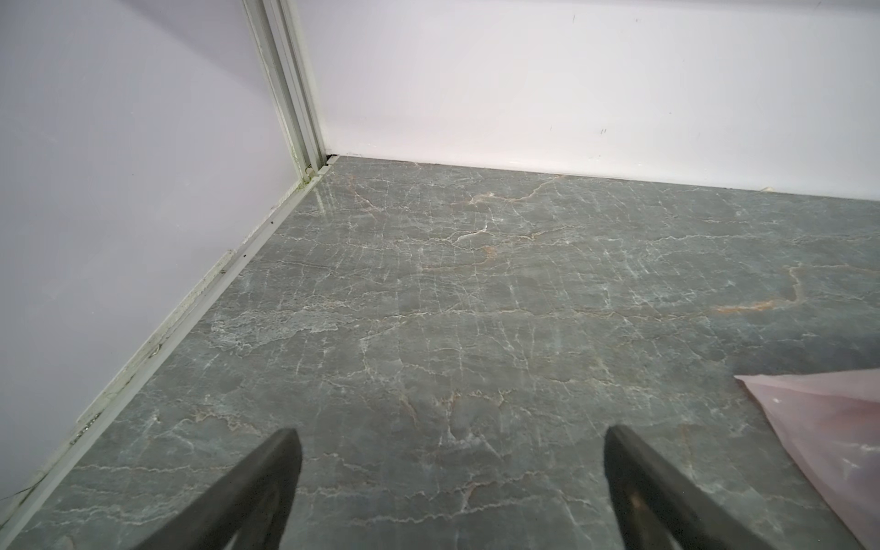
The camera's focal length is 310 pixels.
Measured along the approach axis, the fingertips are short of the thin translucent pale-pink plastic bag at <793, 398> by 64 millimetres.
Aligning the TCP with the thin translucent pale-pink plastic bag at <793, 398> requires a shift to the right.
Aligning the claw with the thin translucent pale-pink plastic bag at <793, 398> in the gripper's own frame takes 201 millimetres to the right and 53 millimetres down.
